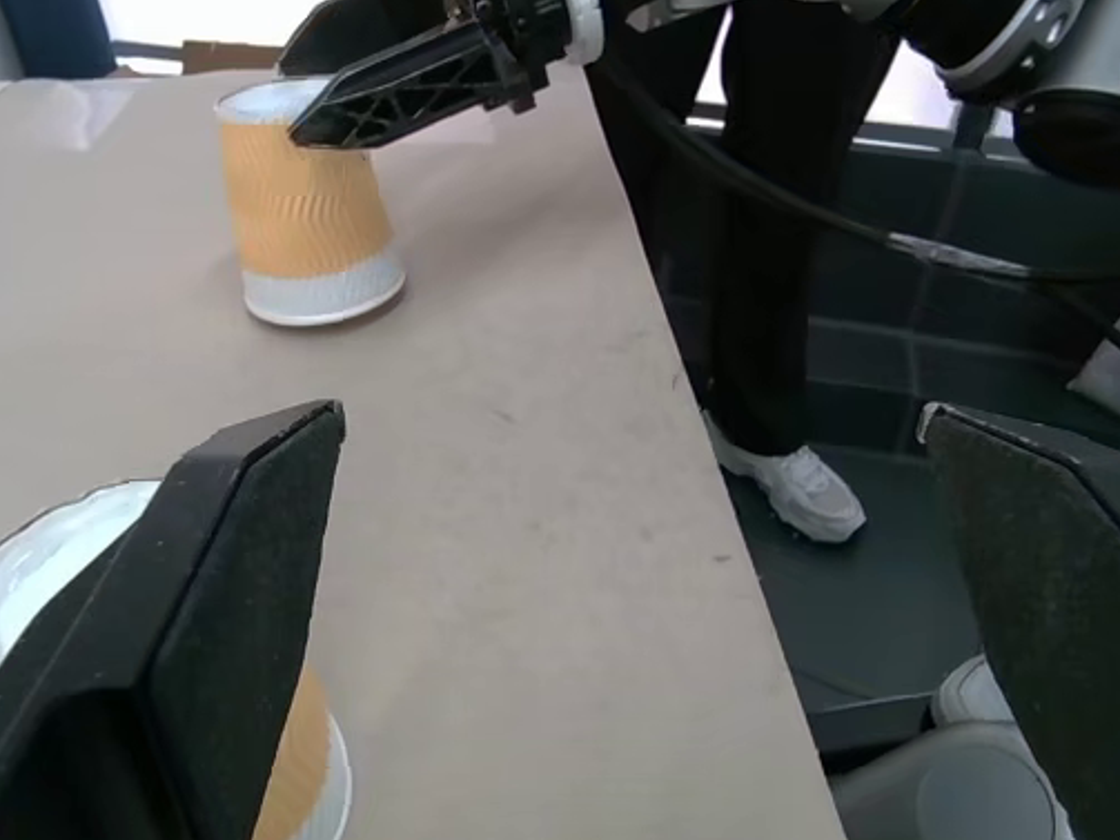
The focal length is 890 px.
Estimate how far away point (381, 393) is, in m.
0.336
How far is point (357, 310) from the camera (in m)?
0.361
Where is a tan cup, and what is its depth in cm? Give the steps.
Location: (321, 264)
Edges: (273, 82), (333, 322)
Size in pixels = √((333 − 273)² + (322 − 82)²) = 247 px
True size ≈ 9.4 cm
Distance from the camera = focal length × true size / size in pixels = 890 × 9.4 / 247 = 33.9 cm
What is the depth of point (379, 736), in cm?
22.5
